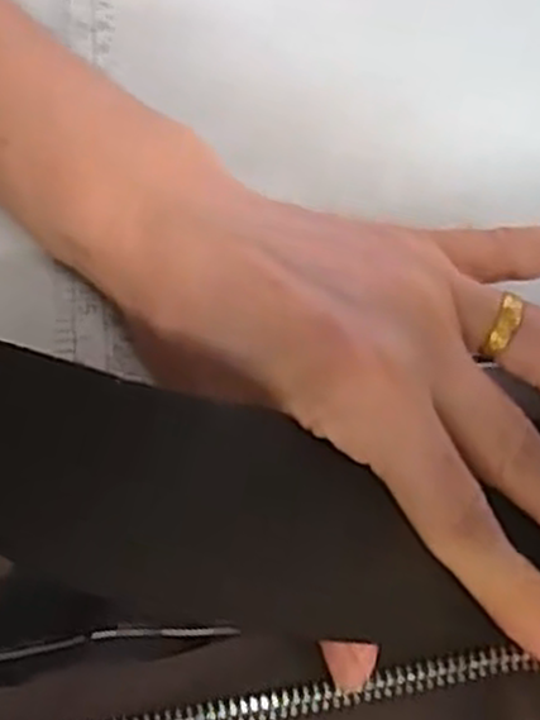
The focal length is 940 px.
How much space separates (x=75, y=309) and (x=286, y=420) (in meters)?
0.082

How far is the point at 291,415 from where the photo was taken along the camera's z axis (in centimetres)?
22.3

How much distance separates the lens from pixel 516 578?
231 mm

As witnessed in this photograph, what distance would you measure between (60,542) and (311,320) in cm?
7.9

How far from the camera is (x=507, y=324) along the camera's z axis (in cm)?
23.8

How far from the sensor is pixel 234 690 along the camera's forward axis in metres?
0.233

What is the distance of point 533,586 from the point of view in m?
0.234

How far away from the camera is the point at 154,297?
23.7cm

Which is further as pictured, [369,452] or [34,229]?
[34,229]

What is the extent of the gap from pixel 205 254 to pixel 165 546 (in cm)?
7.0

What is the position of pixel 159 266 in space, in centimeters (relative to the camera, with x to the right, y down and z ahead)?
(-2.8, -2.4, 23.4)

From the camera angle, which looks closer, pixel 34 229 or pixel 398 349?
pixel 398 349

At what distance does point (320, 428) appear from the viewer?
22.1cm

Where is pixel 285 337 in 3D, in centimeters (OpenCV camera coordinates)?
(0.3, -0.6, 22.1)

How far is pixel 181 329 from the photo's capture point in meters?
0.234

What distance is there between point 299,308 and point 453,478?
50 mm

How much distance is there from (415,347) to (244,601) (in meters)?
0.073

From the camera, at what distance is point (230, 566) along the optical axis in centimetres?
23.1

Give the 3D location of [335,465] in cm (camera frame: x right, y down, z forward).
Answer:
(1.4, 2.3, 22.7)

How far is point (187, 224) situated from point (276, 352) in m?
0.041
